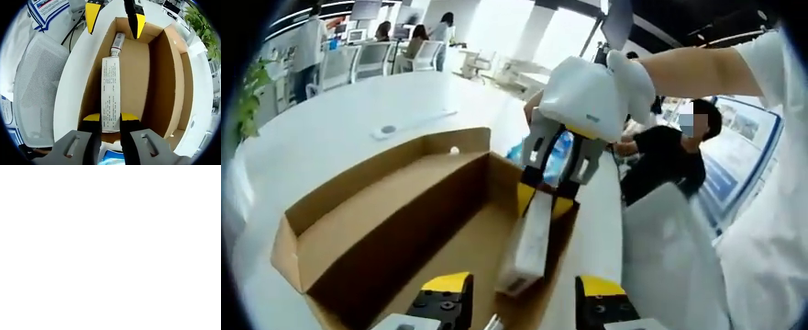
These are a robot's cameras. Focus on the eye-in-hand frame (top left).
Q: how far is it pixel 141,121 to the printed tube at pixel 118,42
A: 234 millimeters
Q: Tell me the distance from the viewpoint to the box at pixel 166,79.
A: 133 millimeters
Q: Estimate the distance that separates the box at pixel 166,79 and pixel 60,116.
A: 325 millimeters
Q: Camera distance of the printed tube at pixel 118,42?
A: 192 millimeters
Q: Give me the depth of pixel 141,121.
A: 165 millimeters
